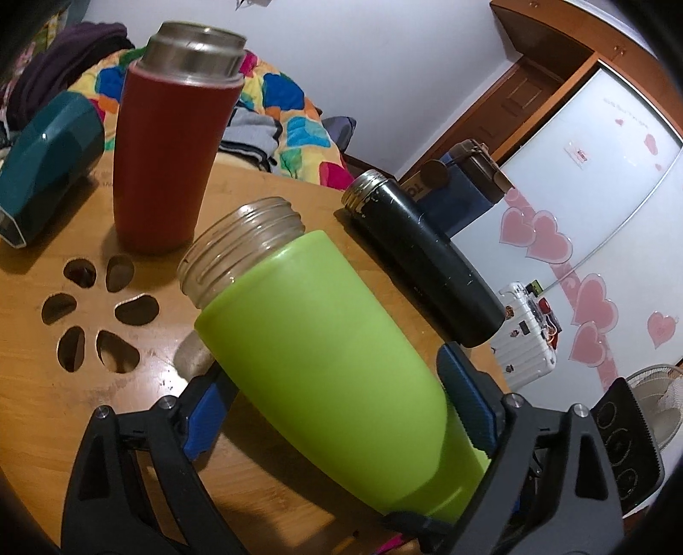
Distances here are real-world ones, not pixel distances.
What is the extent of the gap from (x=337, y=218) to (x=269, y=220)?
197 mm

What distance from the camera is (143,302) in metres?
0.115

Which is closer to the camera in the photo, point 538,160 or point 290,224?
point 290,224

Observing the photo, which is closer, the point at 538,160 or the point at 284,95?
the point at 284,95

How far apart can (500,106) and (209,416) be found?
2652mm

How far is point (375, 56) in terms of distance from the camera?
4.483 feet

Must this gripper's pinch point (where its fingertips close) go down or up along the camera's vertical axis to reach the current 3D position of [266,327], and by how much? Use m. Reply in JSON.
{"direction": "up", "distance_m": 0.020}

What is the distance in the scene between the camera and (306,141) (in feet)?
2.127

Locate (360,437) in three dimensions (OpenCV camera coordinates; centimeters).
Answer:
(0.6, 5.6, 7.8)

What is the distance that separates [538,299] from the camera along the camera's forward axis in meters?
0.774

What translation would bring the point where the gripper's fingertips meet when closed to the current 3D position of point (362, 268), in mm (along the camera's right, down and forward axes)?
(20, -42, 116)

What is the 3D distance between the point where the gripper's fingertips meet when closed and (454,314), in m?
0.159

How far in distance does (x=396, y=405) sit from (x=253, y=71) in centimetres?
90.8

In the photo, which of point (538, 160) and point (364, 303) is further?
point (538, 160)

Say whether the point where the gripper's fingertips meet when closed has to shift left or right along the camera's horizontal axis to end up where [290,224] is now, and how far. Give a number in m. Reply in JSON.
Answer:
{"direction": "left", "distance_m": 0.018}

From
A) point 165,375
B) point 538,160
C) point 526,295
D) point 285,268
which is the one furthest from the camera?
point 538,160

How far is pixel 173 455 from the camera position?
47mm

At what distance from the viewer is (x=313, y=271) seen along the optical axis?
0.082 meters

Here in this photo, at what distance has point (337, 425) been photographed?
0.078m

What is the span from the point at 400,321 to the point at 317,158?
0.524 meters

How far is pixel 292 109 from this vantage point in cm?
68.0

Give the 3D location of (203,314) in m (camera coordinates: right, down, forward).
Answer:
(-0.045, 0.013, 0.076)

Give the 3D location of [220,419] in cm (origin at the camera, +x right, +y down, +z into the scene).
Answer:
(-4.7, 5.6, 8.3)

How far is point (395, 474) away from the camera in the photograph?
0.078 metres

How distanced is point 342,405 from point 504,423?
55 millimetres

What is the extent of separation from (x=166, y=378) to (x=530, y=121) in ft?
5.572

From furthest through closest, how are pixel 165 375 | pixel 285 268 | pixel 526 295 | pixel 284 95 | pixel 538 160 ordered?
pixel 538 160 > pixel 526 295 > pixel 284 95 > pixel 165 375 > pixel 285 268
